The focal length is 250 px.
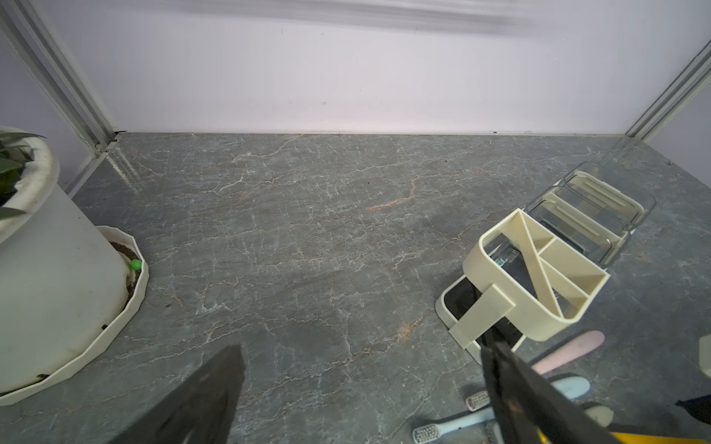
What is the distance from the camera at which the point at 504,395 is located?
85 millimetres

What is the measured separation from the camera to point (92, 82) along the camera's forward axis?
40.2 cm

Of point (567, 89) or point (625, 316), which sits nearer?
point (625, 316)

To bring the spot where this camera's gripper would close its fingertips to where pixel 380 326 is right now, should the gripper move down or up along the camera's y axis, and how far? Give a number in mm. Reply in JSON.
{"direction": "down", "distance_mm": 57}

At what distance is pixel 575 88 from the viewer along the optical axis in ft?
1.772

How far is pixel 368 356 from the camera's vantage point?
0.812 feet

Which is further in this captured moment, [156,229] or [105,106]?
[105,106]

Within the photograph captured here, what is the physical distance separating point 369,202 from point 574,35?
496 millimetres

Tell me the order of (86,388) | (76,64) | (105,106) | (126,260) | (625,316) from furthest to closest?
(105,106) → (76,64) → (625,316) → (126,260) → (86,388)

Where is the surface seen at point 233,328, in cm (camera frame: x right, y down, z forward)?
(-12.6, 10.4, 25.2)

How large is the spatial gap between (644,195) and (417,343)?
21.13 inches

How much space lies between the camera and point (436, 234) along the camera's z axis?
1.158ft

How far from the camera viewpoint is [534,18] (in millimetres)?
438

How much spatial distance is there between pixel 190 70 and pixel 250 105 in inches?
3.90

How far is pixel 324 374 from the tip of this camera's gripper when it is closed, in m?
0.166

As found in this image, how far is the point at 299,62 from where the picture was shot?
1.412 ft

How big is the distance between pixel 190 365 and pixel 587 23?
0.768 m

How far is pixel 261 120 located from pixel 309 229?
10.70 inches

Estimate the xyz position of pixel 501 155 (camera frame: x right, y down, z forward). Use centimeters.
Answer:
(28.2, -11.8, 49.5)

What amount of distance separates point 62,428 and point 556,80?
83.8cm

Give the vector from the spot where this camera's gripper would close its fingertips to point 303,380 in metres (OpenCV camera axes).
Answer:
(-0.051, 0.088, 0.134)

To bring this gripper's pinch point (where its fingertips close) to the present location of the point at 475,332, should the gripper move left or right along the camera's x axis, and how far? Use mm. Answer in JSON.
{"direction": "right", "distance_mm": 110}

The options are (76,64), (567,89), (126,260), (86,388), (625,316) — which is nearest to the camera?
(86,388)

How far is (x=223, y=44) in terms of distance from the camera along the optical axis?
39.6cm

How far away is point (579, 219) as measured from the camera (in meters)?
0.263

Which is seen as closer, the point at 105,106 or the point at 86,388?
the point at 86,388

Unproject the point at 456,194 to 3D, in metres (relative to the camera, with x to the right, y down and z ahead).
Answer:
(0.161, -0.038, 0.410)
